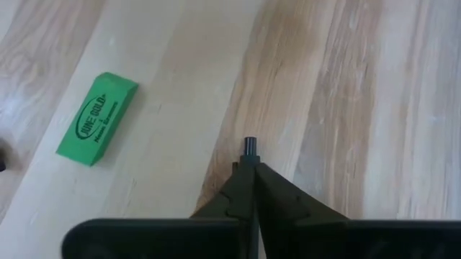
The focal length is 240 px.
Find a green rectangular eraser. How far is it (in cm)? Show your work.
Position in the image: (97, 116)
Opposite edges: (75, 160), (118, 76)
Size in pixels = sqrt((118 - 75)^2 + (160 - 76)^2) = 94 px
Physical size ≈ 4.8 cm
Distance = focal length * physical size / size in pixels = 240 * 4.8 / 94 = 12.3 cm
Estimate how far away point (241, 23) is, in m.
0.14
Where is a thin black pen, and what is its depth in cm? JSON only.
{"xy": [250, 146], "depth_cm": 12.1}
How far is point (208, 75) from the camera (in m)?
0.13
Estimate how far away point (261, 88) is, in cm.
13.0
